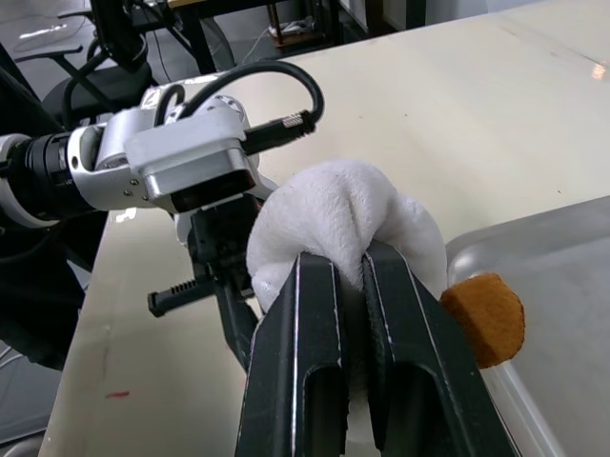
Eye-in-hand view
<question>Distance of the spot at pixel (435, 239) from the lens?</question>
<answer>Approximately 105 mm.</answer>
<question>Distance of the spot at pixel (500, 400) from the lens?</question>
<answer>Approximately 203 mm.</answer>
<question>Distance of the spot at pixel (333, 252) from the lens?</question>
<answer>Approximately 82 mm.</answer>
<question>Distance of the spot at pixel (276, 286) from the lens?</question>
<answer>Approximately 99 mm.</answer>
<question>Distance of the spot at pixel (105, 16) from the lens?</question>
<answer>Approximately 1321 mm.</answer>
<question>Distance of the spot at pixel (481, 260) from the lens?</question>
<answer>Approximately 256 mm.</answer>
